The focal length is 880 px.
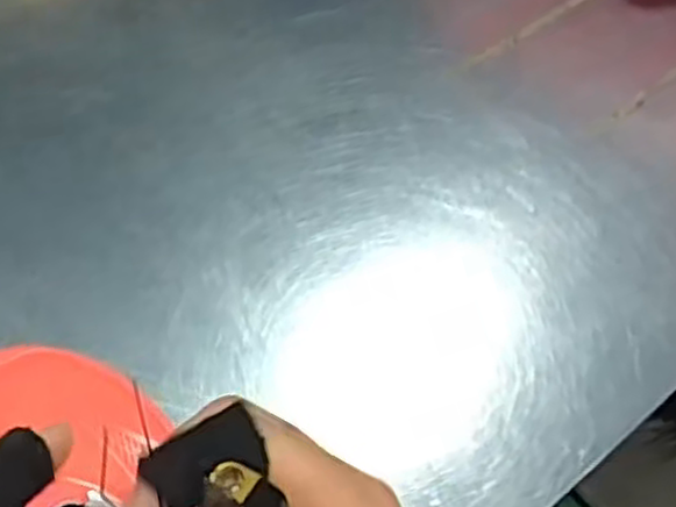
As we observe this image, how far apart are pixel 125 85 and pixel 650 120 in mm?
305

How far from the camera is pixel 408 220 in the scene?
480 mm

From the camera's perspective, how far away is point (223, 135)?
474mm

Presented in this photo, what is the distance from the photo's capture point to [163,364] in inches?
15.91

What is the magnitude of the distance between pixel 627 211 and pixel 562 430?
0.465ft

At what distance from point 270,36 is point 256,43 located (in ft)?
0.034

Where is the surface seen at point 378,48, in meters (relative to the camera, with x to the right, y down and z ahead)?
(0.023, -0.122, 0.527)

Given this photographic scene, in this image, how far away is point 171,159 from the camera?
0.462m

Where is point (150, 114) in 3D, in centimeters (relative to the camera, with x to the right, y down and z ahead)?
(-10.3, -7.7, 47.4)

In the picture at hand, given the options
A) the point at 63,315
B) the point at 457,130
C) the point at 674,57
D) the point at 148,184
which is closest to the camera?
the point at 63,315

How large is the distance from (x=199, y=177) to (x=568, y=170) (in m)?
0.211

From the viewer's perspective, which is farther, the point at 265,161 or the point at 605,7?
the point at 605,7

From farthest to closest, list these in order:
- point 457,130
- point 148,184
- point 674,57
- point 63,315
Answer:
point 674,57 → point 457,130 → point 148,184 → point 63,315

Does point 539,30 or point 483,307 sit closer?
point 483,307

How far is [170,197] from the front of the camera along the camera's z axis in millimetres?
450

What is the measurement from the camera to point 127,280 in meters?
0.422

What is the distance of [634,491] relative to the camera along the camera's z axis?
113.2 centimetres

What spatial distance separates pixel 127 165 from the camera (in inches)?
17.90

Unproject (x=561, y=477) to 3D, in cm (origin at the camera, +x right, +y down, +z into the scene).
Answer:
(10.2, 10.4, 42.8)

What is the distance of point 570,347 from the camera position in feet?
1.499

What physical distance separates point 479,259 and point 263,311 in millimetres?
121

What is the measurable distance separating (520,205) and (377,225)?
0.267 feet

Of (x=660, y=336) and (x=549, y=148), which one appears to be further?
(x=549, y=148)
